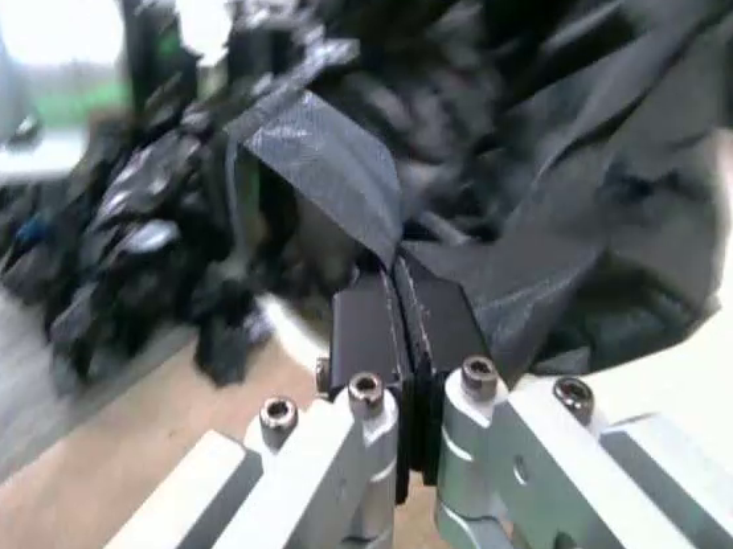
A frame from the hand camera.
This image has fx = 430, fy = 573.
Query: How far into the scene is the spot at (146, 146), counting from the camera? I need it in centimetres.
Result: Estimated at 88.4 centimetres.
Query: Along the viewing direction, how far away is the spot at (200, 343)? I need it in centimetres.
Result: 81.4 centimetres, roughly.
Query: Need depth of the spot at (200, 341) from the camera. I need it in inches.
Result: 32.2 inches or so.
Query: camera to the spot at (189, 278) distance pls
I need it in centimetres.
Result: Somewhere near 85.2 centimetres.
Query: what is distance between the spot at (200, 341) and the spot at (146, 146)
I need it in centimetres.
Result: 34.4 centimetres or so.
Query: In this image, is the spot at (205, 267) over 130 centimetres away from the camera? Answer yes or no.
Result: No.
